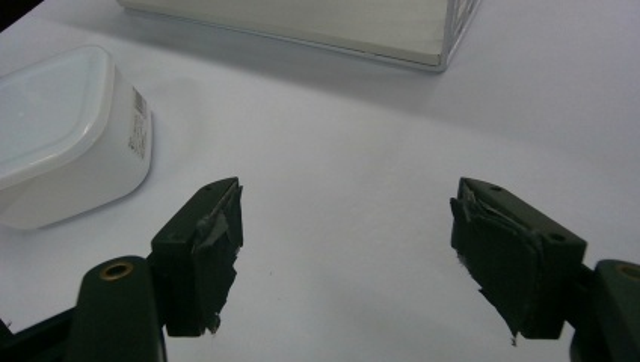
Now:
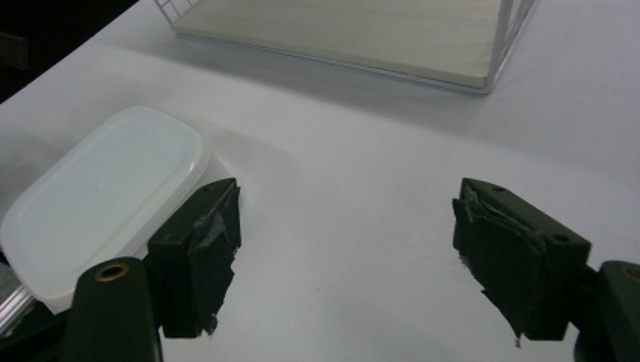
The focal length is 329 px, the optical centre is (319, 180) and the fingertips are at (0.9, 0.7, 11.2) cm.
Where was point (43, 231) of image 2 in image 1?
out of view
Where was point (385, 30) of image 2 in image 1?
[342, 6]
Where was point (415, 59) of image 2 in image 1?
[371, 36]
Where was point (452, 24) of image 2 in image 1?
[407, 0]
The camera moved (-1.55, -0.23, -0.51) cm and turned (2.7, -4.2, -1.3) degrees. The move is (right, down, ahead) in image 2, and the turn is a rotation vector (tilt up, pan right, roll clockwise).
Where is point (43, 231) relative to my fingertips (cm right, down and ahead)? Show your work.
In image 1: out of view, so can't triangulate
Depth ≈ 19.8 cm
Right of the camera ≈ -16.8 cm
Down from the camera ≈ 3.1 cm
Offset = (right, down, depth) - fingertips = (-16.8, 3.1, 19.8) - (0.9, 0.7, 11.2) = (-17.7, 2.4, 8.6) cm
Between the fingers? no
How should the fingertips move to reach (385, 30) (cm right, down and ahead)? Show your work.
In image 1: (342, 6)
Lens distortion: small
With the camera's turn undone = (342, 6) rotated by (-2.7, 4.2, 1.3) degrees = (369, 25)
Shift in x = 369 - 385 = -16 px
Pixels from centre = 369 - 319 = 50 px
Depth = (focal length × move right - pixels from centre × move ahead) / shift = (329 × (-1.55) - 50 × (-0.51)) / (-16) = (-509.95 - (-25.5)) / (-16) = -484.45 / (-16) = 30.3 cm
Right of the camera = (x - centre x) × depth / focal length = (385 - 319) × 30.3 / 329 = 6.1 cm
Down from the camera = (y - centre y) × depth / focal length = (30 - 180) × 30.3 / 329 = -13.8 cm
Offset = (right, down, depth) - fingertips = (6.1, -13.8, 30.3) - (0.9, 0.7, 11.2) = (5.2, -14.5, 19.1) cm
Between the fingers? no
